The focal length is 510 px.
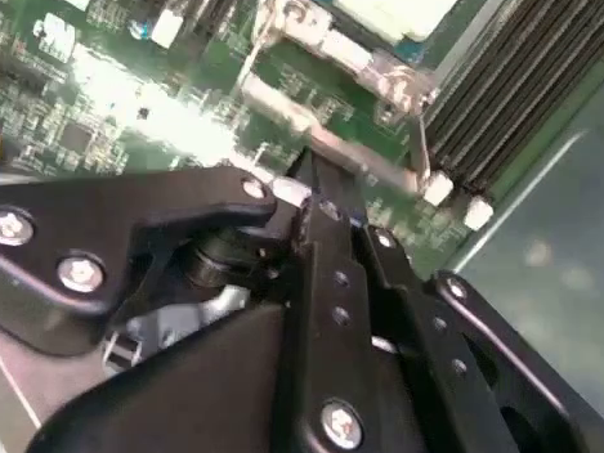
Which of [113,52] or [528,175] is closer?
[113,52]

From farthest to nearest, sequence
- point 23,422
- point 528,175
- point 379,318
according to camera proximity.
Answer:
point 528,175
point 379,318
point 23,422

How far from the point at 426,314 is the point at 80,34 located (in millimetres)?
162

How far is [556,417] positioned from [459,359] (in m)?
0.025

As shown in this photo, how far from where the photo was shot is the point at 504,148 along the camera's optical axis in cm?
20.6

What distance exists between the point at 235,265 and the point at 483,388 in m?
0.056

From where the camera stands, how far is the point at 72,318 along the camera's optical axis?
6.7cm

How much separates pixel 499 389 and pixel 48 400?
85mm

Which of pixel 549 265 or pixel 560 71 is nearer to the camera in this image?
pixel 560 71

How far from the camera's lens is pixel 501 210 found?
0.217m

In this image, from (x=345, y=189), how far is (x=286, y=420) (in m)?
0.094

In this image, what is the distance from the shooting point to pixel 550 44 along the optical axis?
18.9 cm

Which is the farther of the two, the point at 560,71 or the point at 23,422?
the point at 560,71

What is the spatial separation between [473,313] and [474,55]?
115 millimetres

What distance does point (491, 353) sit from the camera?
0.109 metres

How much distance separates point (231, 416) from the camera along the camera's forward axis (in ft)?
0.221

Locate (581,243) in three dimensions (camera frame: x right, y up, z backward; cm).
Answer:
(11.7, -0.7, -21.6)

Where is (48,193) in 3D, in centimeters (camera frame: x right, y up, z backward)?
(-4.1, 0.5, -8.1)

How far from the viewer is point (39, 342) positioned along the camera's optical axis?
0.224 feet

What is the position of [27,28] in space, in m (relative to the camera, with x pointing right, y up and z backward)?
(-0.102, 0.073, -0.183)

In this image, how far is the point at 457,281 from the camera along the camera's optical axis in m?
0.128

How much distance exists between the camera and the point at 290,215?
0.421 feet

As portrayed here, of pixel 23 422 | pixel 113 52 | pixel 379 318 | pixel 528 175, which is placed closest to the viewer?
pixel 23 422
